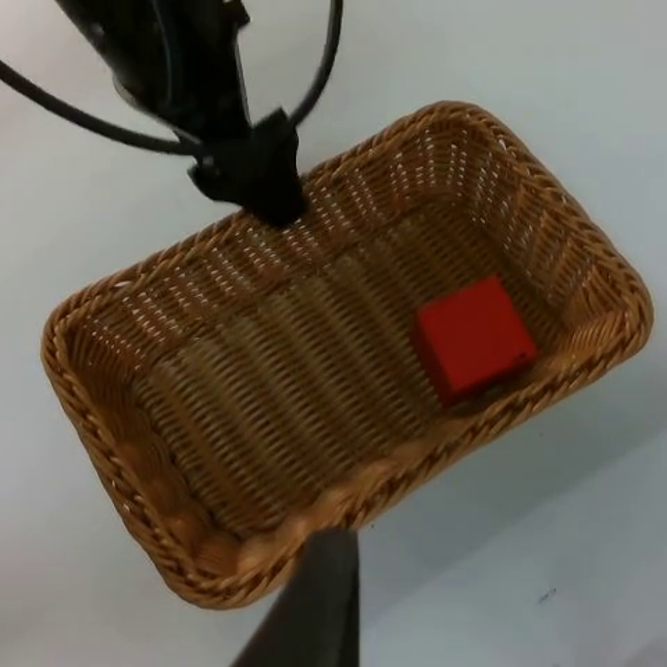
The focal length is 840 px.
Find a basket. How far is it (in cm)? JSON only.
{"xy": [249, 402], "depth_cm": 48.9}
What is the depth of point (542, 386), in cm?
43.7
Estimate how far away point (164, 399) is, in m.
0.491
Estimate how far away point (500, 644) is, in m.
0.445
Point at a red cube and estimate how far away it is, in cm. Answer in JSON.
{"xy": [474, 341], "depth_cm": 44.3}
